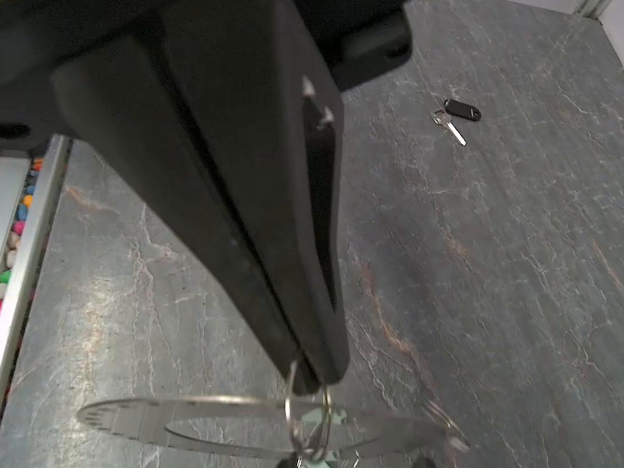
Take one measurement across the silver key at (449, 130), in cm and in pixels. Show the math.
Physical span ≈ 4.9 cm
Opposite edges: (435, 111), (461, 145)
Apparent span = √((461 − 435)² + (145 − 111)²) = 43 px
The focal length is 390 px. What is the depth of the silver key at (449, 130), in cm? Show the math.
Distance = focal length × physical span / apparent span = 390 × 4.9 / 43 = 44.4 cm
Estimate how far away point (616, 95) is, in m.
0.565
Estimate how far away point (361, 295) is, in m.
0.332
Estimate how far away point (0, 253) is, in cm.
28.0
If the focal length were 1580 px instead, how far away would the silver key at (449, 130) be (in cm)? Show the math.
Distance = focal length × physical span / apparent span = 1580 × 4.9 / 43 = 180.0 cm
